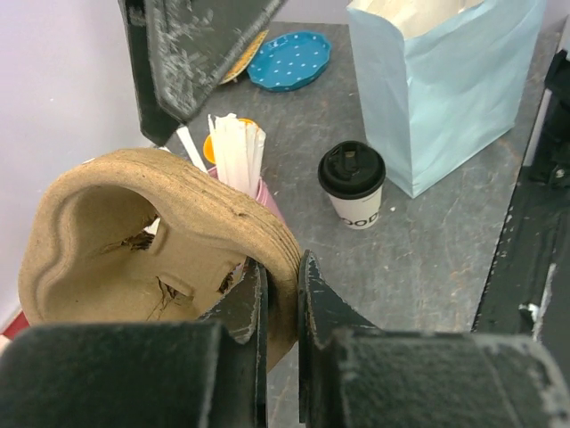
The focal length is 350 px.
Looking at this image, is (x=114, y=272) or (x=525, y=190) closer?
(x=114, y=272)

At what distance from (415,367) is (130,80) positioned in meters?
0.843

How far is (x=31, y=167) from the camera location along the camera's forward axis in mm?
626

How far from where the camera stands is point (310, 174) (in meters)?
0.626

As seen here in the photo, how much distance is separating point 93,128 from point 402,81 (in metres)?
0.609

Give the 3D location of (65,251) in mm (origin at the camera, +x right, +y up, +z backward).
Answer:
(-83, -14, -128)

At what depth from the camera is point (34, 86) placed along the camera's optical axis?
1.952ft

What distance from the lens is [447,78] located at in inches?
15.87

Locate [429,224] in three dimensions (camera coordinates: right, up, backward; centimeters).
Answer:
(20.7, -1.3, -51.6)

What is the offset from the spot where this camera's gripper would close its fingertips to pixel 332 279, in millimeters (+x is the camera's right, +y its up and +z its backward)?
(64, -75, -361)

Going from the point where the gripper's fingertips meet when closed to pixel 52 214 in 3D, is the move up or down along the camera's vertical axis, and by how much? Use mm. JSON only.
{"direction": "up", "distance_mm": 19}

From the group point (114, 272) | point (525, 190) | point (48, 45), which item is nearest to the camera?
point (114, 272)

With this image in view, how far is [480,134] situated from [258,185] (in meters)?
0.347

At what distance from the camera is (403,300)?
1.537 feet

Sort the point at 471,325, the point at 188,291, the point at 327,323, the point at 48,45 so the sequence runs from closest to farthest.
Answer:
the point at 327,323 → the point at 188,291 → the point at 471,325 → the point at 48,45

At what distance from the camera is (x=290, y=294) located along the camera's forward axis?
12.5 cm

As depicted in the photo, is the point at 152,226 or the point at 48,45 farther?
the point at 48,45

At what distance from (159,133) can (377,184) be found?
325mm

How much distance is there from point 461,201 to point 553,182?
12.2 cm

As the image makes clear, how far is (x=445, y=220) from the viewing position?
511 millimetres

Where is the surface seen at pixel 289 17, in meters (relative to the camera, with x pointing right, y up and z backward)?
(-0.003, 0.539, -0.944)

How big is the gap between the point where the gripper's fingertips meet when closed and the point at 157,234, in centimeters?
6.4

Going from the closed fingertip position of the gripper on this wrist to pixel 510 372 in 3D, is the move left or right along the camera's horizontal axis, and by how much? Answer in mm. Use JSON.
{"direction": "right", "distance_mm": 22}

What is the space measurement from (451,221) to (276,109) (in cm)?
42.5

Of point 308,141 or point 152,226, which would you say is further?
point 308,141

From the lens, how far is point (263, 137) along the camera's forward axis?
1.332 feet

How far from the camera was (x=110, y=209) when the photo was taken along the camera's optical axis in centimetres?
13.7
